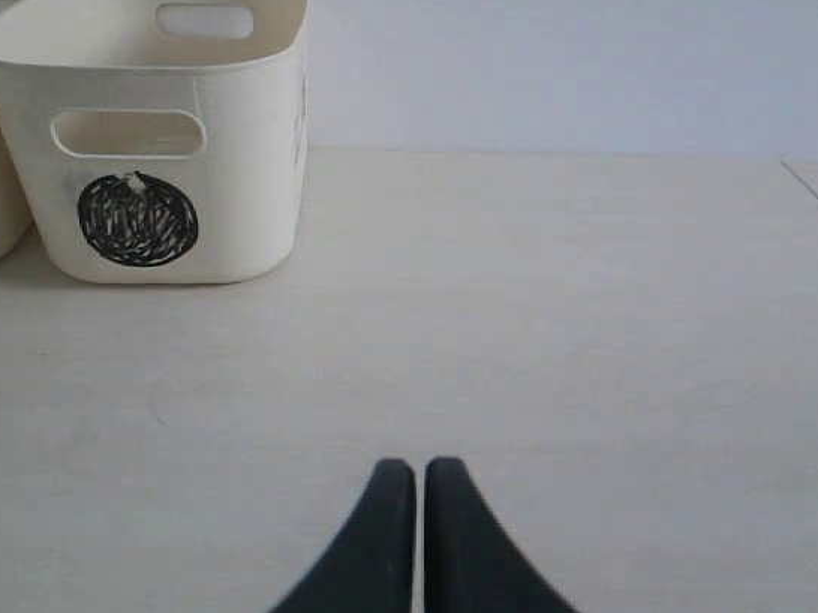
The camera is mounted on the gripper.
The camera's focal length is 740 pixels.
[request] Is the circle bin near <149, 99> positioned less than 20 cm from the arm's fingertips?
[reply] No
